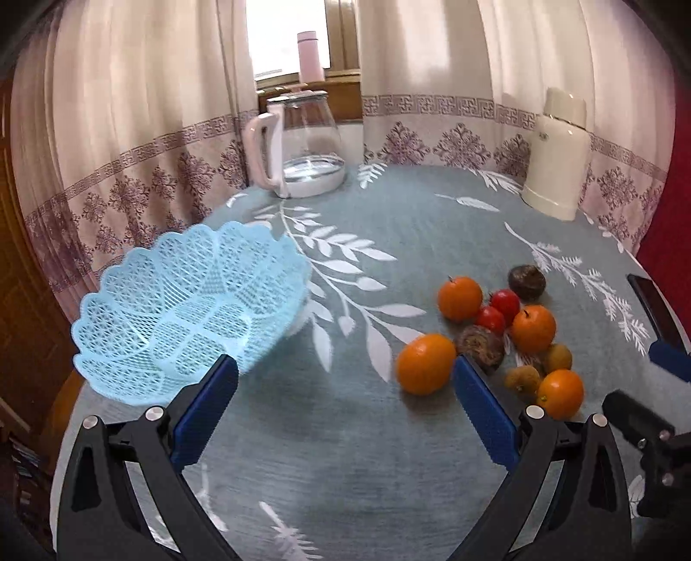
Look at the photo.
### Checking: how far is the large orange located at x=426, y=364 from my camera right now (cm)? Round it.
About 15 cm.

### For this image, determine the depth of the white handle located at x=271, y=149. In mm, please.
Looks like 403 mm.

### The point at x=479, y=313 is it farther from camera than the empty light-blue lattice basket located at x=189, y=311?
No.

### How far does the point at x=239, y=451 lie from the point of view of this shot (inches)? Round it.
It's 5 in away.

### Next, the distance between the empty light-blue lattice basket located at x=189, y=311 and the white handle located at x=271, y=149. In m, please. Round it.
Roughly 0.31 m.

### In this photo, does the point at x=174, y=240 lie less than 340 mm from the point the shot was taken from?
Yes.

